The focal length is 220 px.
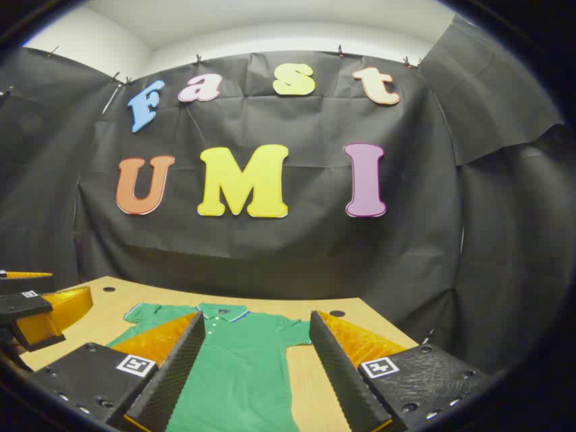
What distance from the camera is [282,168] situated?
806 millimetres

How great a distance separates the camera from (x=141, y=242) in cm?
76.2

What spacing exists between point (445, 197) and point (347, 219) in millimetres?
493

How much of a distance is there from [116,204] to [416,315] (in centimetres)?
147.2

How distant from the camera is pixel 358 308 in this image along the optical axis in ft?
2.28

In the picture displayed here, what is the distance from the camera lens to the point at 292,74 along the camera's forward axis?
85.2 centimetres

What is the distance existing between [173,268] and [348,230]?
28.28 inches

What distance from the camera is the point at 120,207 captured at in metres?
0.77

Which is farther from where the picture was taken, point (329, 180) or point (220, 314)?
point (329, 180)

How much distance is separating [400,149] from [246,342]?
0.95 metres

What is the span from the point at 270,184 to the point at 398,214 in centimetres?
51.9

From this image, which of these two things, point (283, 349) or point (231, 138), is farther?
point (231, 138)

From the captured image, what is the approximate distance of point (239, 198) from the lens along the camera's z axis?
797 millimetres

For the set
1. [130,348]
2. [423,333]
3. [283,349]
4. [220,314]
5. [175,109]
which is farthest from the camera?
[175,109]

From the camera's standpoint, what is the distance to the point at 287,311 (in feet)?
2.20

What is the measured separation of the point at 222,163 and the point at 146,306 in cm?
67.5

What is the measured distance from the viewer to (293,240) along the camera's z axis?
30.69 inches

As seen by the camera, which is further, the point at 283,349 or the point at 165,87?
the point at 165,87

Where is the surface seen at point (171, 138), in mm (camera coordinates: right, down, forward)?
(-523, -409, 823)

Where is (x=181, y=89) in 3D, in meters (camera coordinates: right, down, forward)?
(-0.532, -0.772, 0.844)

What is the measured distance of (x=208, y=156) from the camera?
32.02 inches

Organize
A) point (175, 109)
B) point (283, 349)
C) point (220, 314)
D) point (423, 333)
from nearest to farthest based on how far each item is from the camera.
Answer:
point (283, 349), point (220, 314), point (423, 333), point (175, 109)

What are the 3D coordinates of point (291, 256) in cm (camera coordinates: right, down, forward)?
(1.6, 17.0, 78.4)
